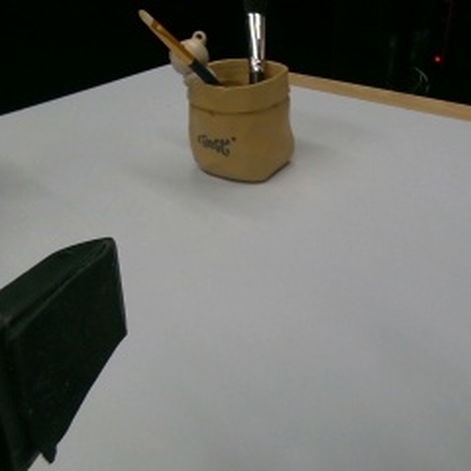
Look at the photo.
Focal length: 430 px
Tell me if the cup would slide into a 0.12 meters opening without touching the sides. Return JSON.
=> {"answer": true}
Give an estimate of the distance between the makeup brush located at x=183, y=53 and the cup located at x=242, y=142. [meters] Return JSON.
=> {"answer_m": 0.071}
